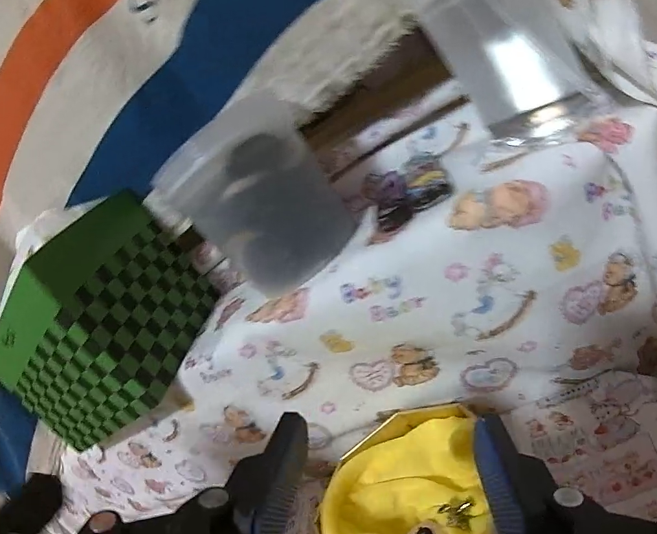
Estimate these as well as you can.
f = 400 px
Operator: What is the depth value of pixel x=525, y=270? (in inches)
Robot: 6.9 inches
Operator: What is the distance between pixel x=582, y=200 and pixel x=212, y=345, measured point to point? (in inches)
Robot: 9.0 inches
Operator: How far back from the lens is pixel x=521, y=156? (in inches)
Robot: 6.8 inches
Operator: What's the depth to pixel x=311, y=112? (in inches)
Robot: 9.8 inches
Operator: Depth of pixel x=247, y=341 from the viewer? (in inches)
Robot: 9.1 inches
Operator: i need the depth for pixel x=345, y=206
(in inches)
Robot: 9.5 inches
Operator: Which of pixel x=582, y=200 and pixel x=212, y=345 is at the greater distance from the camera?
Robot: Pixel x=212, y=345
